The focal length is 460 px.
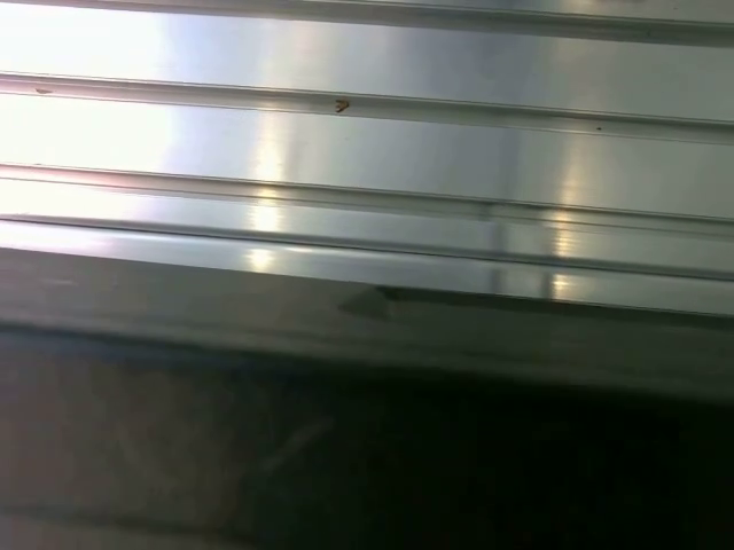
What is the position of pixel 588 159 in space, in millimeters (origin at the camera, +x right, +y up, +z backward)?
(95, 52, -193)

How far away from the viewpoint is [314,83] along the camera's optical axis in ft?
0.647

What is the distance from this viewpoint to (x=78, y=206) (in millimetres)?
207

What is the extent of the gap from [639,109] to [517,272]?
0.278ft

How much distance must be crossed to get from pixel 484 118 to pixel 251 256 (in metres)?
0.119

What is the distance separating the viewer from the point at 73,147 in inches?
8.04

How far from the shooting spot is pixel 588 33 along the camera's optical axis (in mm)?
190

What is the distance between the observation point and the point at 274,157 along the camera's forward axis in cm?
20.0

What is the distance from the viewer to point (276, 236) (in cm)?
20.6

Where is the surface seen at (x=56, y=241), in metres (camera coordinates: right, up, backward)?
(-0.144, 0.018, -0.208)

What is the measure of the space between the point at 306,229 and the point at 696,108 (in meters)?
0.174

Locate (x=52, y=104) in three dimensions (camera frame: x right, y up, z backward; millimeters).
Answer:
(-143, 80, -204)

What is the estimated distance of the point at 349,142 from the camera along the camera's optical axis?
198 mm

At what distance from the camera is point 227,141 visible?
0.201 m

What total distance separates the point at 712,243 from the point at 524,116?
0.325ft

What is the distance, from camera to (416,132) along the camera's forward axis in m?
0.196

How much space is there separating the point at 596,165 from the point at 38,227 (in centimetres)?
25.4

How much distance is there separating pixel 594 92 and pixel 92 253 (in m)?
0.234
